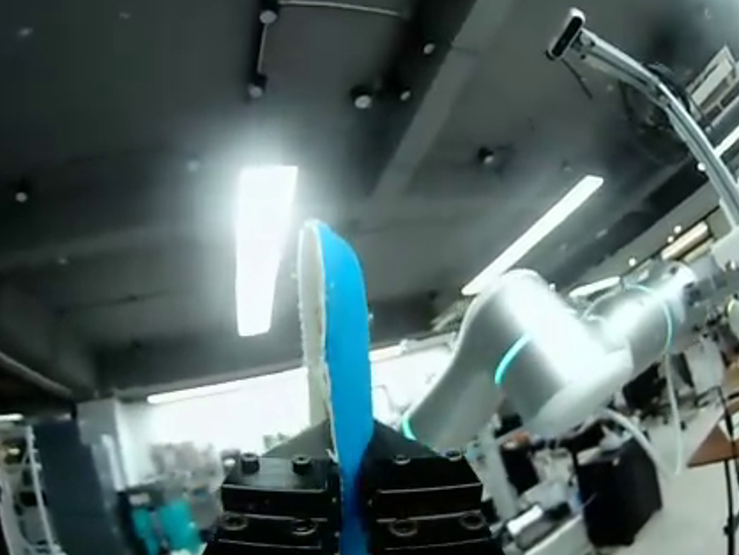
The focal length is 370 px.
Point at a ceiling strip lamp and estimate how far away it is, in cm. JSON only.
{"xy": [266, 186], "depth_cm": 186.2}
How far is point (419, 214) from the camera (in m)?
3.48
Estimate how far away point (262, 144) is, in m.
2.51
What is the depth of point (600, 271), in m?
5.52
